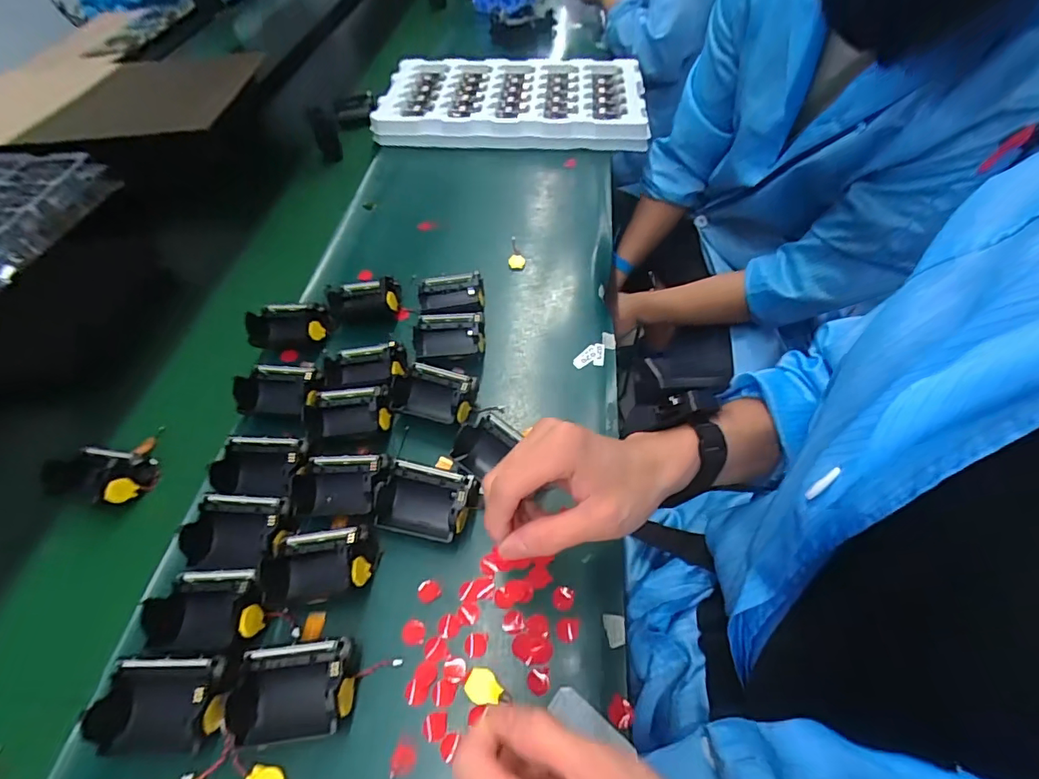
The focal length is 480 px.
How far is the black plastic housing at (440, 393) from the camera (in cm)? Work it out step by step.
Opposite edges: (393, 384), (474, 404)
Physical span ≈ 8.0 cm
Apparent span = √((474 − 393)² + (404 − 384)²) = 83 px
Depth = focal length × physical span ÷ apparent span = 480 × 8.0 ÷ 83 = 46.3 cm
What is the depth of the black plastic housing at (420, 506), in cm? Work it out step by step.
Opposite edges: (378, 488), (473, 510)
Physical span ≈ 8.0 cm
Apparent span = √((473 − 378)² + (510 − 488)²) = 98 px
Depth = focal length × physical span ÷ apparent span = 480 × 8.0 ÷ 98 = 39.2 cm
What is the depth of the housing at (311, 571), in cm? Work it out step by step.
Opposite edges: (258, 573), (379, 556)
Physical span ≈ 9.1 cm
Apparent span = √((379 − 258)² + (573 − 556)²) = 122 px
Depth = focal length × physical span ÷ apparent span = 480 × 9.1 ÷ 122 = 35.8 cm
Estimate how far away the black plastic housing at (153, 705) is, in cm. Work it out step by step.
Opposite edges: (83, 713), (224, 712)
Physical span ≈ 9.1 cm
Apparent span = √((224 − 83)² + (713 − 712)²) = 141 px
Depth = focal length × physical span ÷ apparent span = 480 × 9.1 ÷ 141 = 31.0 cm
